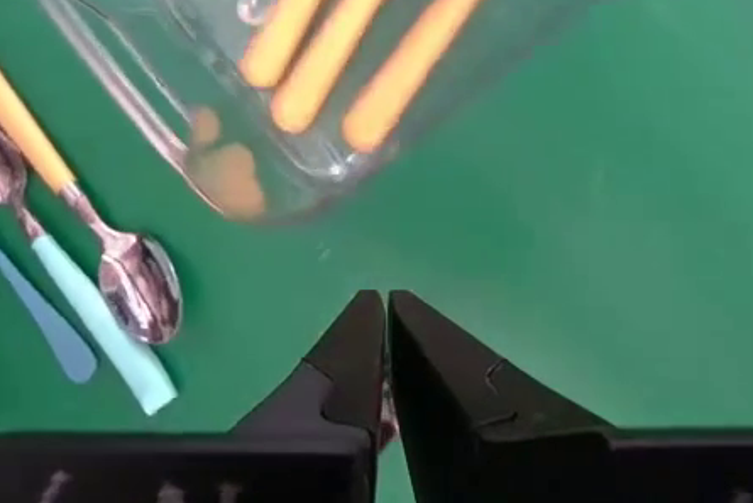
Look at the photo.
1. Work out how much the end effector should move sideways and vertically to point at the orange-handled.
Left: 0.178 m and up: 0.011 m.
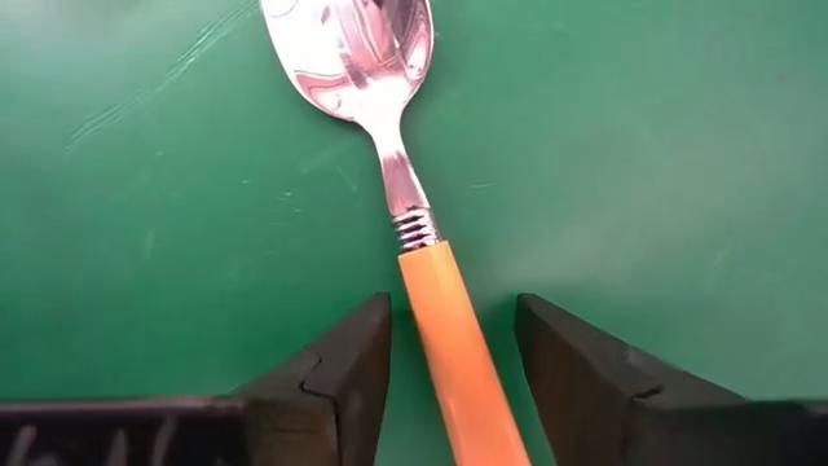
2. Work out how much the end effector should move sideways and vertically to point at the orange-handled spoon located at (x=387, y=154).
Left: 0.018 m and up: 0.038 m.
